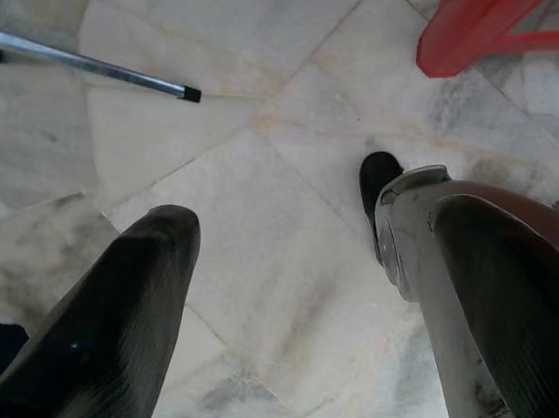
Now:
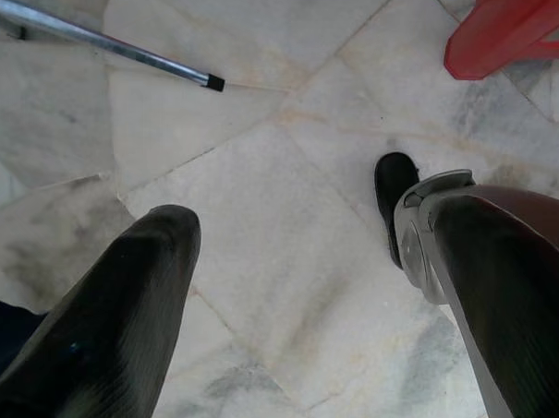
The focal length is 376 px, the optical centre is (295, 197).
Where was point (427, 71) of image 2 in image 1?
[400, 71]
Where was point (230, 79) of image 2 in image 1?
[206, 90]
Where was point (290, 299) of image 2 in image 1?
[279, 306]
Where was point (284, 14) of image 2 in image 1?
[256, 22]
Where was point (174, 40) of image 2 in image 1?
[149, 54]
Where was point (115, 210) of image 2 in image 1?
[101, 226]
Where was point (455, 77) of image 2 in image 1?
[428, 76]
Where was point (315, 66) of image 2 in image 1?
[290, 72]
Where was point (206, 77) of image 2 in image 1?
[182, 88]
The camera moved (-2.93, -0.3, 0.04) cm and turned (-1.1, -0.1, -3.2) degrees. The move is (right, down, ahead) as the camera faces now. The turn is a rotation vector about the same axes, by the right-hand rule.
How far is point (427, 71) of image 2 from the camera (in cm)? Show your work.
Same point in image 1: (400, 71)
Lens distortion: small
Corrected for the turn = (400, 71) rotated by (1.1, 0.1, 3.2) degrees = (409, 69)
Parallax in x = 409 − 427 = -18 px
Pixels from centre = 409 − 295 = 114 px
Depth = (focal length × move right − pixels from centre × move ahead) / parallax = (376 × (-2.93) − 114 × 0.04) / (-18) = (-1101.68 − 4.56) / (-18) = -1106.24 / (-18) = 61.5 cm
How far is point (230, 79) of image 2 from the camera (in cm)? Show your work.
Same point in image 1: (206, 90)
Lens distortion: small
Corrected for the turn = (206, 90) rotated by (1.1, 0.1, 3.2) degrees = (213, 77)
Parallax in x = 213 − 230 = -17 px
Pixels from centre = 213 − 295 = -82 px
Depth = (focal length × move right − pixels from centre × move ahead) / parallax = (376 × (-2.93) − (-82) × 0.04) / (-17) = (-1101.68 − (-3.28)) / (-17) = -1098.4 / (-17) = 64.6 cm
